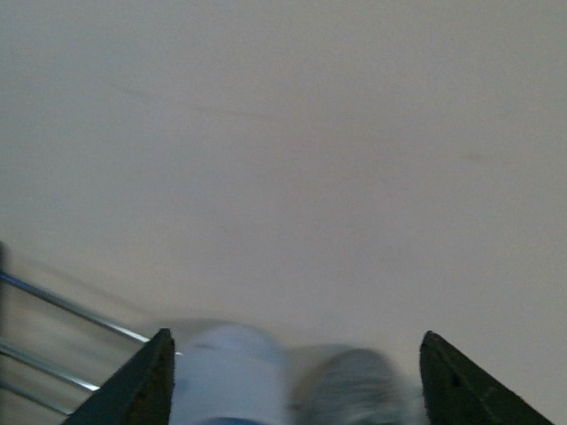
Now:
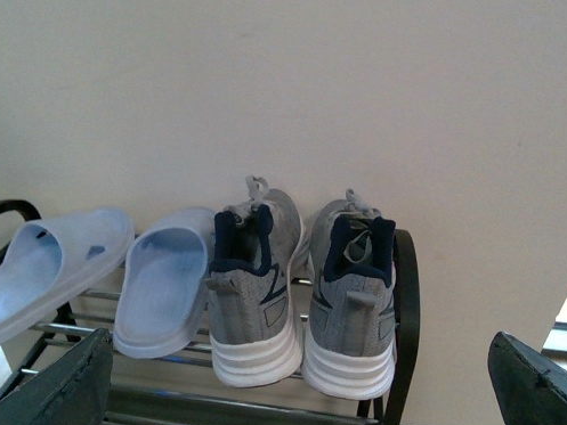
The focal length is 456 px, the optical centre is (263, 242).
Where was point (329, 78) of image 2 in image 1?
[246, 126]
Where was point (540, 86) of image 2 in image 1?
[522, 246]
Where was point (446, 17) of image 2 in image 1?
[441, 108]
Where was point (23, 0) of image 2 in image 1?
out of view
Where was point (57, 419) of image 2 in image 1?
on the gripper
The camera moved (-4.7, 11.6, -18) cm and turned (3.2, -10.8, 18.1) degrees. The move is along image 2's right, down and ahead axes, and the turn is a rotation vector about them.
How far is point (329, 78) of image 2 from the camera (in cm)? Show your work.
Same point in image 1: (246, 126)
Lens distortion: small
With the camera's turn undone = (246, 126) rotated by (-3.2, 10.8, -18.1) degrees = (300, 150)
Shift in y = 150 - 78 = 72 px
Pixels from centre = 150 - 242 = -92 px
Depth = (focal length × move down - pixels from centre × move ahead) / shift = (456 × 11.6 - (-92) × (-18)) / 72 = (5289.6 - 1656) / 72 = 3633.6 / 72 = 50.5 cm
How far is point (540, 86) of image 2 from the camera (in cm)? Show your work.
Same point in image 1: (522, 246)
Lens distortion: small
With the camera's turn undone = (522, 246) rotated by (-3.2, 10.8, -18.1) degrees = (639, 167)
Shift in x = 639 - 540 = 99 px
Pixels from centre = 639 - 263 = 376 px
Depth = (focal length × move right - pixels from centre × move ahead) / shift = (456 × (-4.7) - 376 × (-18)) / 99 = (-2143.2 - (-6768)) / 99 = 4624.8 / 99 = 46.7 cm
